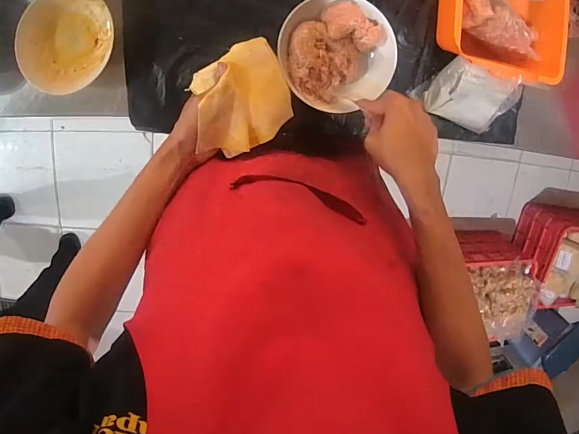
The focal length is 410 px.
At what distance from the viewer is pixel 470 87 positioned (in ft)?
1.783

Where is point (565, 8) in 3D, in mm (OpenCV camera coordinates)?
(467, -337, 499)

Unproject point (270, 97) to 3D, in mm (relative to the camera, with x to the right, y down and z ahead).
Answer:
(-24, -157, 525)

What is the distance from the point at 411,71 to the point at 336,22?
0.163m

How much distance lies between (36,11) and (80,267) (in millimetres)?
384

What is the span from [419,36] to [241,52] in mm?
293

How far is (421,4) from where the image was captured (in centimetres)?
55.9

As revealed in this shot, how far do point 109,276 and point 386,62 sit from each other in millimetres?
469

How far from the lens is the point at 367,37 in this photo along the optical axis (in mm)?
533

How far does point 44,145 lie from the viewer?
134.6 centimetres

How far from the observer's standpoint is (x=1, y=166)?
1.349 meters

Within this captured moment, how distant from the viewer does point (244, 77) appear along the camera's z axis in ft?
1.645

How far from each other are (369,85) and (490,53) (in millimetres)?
247

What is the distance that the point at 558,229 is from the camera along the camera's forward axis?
1.628 m

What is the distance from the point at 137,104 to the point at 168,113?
5.0cm

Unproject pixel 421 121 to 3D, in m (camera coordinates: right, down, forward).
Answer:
(0.160, -0.114, 0.468)

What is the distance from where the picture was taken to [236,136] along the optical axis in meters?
0.521

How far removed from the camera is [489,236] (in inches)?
71.02
